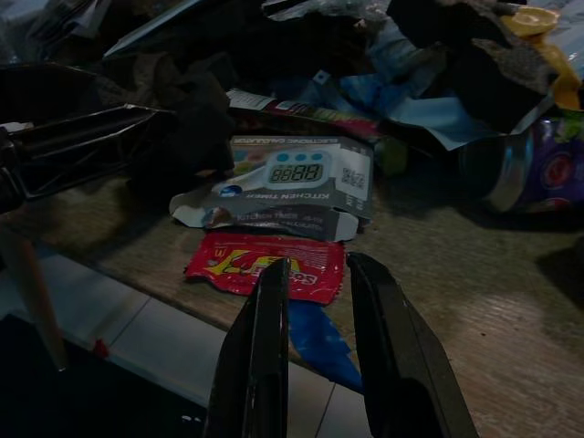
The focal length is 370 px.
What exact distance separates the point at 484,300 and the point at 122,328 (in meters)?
1.046

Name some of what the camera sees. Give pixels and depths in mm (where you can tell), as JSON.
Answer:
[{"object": "blue wrapper", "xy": [315, 342], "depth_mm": 157}, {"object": "red snack wrapper", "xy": [265, 265]}]

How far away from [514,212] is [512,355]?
0.084m

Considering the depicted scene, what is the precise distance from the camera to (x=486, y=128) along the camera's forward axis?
0.179 meters

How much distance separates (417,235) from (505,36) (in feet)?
0.330

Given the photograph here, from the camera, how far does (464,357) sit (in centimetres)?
15.2

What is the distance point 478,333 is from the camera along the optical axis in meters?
0.157

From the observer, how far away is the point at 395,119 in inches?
8.60

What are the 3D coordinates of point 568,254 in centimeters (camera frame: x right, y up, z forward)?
(13.7, -2.0, 18.5)

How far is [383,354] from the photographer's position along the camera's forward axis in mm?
73

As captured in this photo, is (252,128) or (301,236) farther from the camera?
(252,128)

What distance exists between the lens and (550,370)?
145 mm

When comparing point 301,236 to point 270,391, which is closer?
point 270,391

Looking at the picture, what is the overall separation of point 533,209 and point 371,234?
87mm

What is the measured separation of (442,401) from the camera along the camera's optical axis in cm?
6.3

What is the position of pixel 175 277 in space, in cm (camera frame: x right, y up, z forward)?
(-6.1, -3.3, 19.4)

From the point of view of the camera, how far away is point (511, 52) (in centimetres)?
16.3
